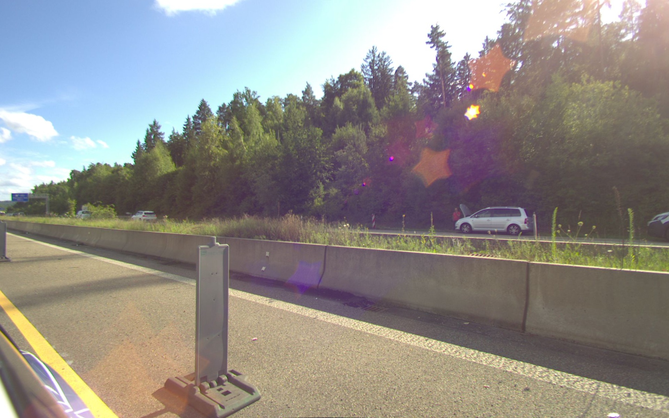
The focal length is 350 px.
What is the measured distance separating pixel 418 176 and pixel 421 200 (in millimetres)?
3707

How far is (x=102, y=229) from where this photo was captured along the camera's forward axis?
1659 centimetres

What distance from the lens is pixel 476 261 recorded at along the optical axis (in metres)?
4.84

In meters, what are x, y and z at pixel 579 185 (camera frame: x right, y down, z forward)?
(15.45, -1.31, 21.42)

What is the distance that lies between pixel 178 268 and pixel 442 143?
77.5 ft

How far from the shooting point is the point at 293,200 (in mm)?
39245

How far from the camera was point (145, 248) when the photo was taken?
12.2 m

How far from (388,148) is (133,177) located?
56.0 meters

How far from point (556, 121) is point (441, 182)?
8060mm

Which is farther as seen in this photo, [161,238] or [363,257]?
[161,238]

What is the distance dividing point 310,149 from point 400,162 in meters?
13.6

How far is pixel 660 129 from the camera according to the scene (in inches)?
753

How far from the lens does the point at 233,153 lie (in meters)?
44.5

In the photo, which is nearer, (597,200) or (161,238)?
(161,238)

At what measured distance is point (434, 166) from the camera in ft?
97.7

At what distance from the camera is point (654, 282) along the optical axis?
3.63 m

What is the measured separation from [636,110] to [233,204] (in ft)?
133

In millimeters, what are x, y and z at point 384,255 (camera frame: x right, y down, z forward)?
(922, 777, 5866)

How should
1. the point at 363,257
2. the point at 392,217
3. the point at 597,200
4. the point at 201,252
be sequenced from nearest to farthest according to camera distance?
the point at 363,257
the point at 201,252
the point at 597,200
the point at 392,217

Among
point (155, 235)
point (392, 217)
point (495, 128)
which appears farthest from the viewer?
point (392, 217)

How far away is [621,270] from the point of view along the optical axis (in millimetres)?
3831

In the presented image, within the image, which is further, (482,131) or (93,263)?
(482,131)

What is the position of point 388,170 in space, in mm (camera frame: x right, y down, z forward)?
(5404, -3328, 31860)
